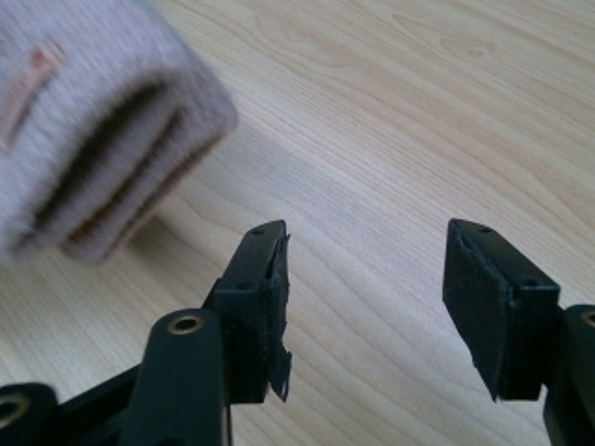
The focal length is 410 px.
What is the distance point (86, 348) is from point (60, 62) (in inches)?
4.65

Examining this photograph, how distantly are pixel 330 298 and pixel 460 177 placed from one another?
9.3 centimetres

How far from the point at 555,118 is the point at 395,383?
17.4cm

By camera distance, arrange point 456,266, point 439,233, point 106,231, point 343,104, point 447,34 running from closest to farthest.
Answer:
point 456,266 < point 106,231 < point 439,233 < point 343,104 < point 447,34

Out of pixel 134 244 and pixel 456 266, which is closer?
pixel 456 266

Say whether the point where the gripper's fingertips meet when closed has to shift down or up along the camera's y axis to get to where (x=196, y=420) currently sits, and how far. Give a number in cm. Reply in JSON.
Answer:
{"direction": "down", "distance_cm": 1.8}

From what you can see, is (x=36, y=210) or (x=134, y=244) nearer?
(x=36, y=210)

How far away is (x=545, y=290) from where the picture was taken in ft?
0.214

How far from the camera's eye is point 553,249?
0.179 metres

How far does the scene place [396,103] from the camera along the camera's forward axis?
230 mm

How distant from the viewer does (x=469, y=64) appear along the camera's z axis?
24.2 centimetres

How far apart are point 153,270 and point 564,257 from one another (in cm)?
19.0

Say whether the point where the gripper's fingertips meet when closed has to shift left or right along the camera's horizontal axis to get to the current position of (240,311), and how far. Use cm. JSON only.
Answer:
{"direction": "left", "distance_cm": 2.8}

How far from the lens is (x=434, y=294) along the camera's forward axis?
0.572 feet

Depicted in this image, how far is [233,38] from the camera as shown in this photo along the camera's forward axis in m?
0.269

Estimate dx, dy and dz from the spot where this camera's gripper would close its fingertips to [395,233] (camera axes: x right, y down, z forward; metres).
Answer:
(0.028, -0.002, 0.079)

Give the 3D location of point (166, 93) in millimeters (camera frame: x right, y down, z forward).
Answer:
(-38, -37, 121)

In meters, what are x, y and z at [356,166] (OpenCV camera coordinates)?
(0.031, -0.030, 0.211)

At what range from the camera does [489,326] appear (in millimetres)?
75

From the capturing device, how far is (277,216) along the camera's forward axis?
7.86 inches

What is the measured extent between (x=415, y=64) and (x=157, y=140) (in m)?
0.180

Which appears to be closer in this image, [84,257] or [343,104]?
[84,257]

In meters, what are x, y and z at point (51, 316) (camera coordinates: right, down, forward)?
(-0.106, 0.041, 0.184)

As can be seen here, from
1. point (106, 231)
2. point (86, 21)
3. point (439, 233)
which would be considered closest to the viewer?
point (86, 21)

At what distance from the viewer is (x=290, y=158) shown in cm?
21.6

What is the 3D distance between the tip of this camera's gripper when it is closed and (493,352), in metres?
0.046

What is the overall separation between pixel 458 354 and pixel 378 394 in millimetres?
37
